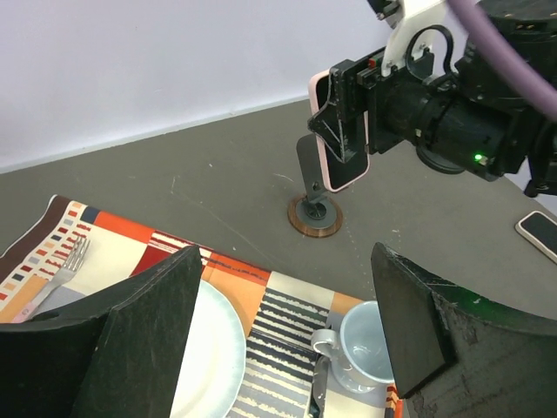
you're the gripper. is the pale mug less than 40 cm from your fingertips? Answer: yes
Straight-line distance, gripper fingertips to the phone stand at 314,213 (cm)? Reply in plain English. Answer: Measured from the fingertips, the phone stand at 314,213 is 42.1 cm away.
Ignoring left-right and up-down, how far ahead of the fingers along the gripper's axis is the white plate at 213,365 (cm)? Reply in plain English. Answer: The approach-axis offset between the TCP and the white plate is 3.1 cm.
Left or right: which way must the jaws travel to line up with the white plate? Reply in plain English. Answer: The lateral correction needed for the white plate is to the left.
